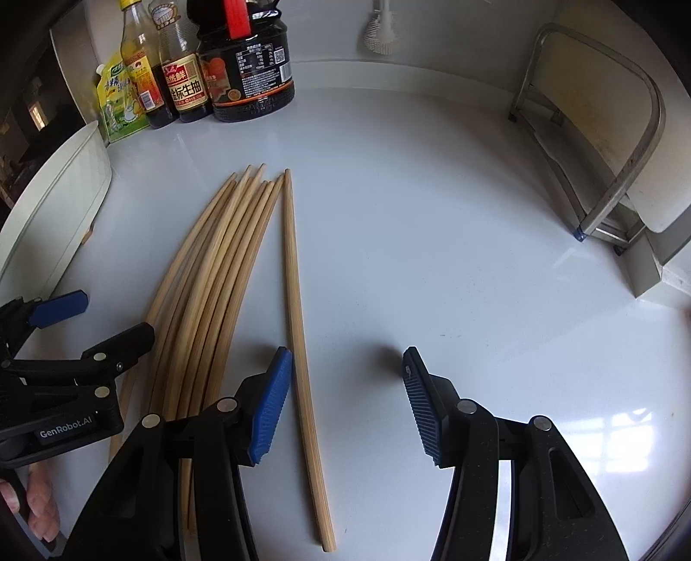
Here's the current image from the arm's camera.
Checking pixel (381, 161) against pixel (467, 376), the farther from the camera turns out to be pixel (381, 161).
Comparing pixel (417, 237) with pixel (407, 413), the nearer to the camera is pixel (407, 413).
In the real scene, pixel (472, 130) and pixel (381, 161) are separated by 13.3 cm, point to point.
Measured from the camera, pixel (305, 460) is 10.5 cm away.
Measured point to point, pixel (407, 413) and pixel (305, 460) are 5.3 cm apart.
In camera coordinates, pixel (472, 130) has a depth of 22.4 cm.
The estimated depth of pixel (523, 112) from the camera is 22.4 cm.
